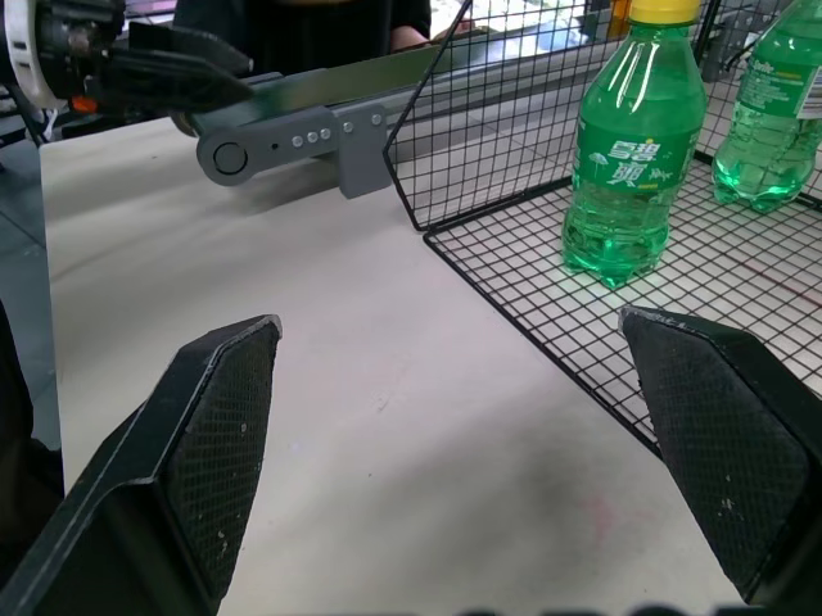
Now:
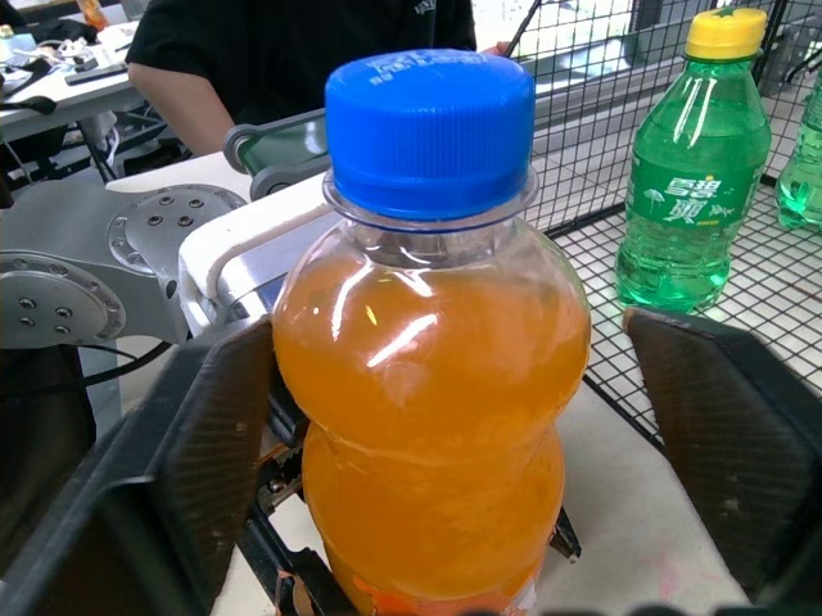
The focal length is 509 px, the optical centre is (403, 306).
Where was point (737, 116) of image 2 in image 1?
[676, 81]
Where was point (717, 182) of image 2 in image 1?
[656, 146]
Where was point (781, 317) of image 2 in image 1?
[713, 282]
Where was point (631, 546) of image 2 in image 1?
[570, 490]
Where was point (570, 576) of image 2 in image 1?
[513, 520]
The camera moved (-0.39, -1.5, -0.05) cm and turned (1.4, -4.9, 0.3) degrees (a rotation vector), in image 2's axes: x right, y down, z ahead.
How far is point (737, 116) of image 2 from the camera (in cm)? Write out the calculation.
Same point in image 1: (676, 81)
Lens distortion: small
Without the rotation = (676, 81) rotated by (-1.4, 4.9, -0.3) degrees = (730, 83)
Shift in y = 83 − 116 = -33 px
Pixels from centre = 83 − 306 = -223 px
Depth = (focal length × move down − pixels from centre × move ahead) / shift = (509 × (-1.5) − (-223) × (-0.05)) / (-33) = (-763.5 − 11.15) / (-33) = -774.65 / (-33) = 23.5 cm
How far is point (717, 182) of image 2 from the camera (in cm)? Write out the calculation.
Same point in image 1: (656, 146)
Lens distortion: small
Without the rotation = (656, 146) rotated by (-1.4, 4.9, -0.3) degrees = (710, 151)
Shift in y = 151 − 182 = -31 px
Pixels from centre = 151 − 306 = -155 px
Depth = (focal length × move down − pixels from centre × move ahead) / shift = (509 × (-1.5) − (-155) × (-0.05)) / (-31) = (-763.5 − 7.75) / (-31) = -771.25 / (-31) = 24.9 cm
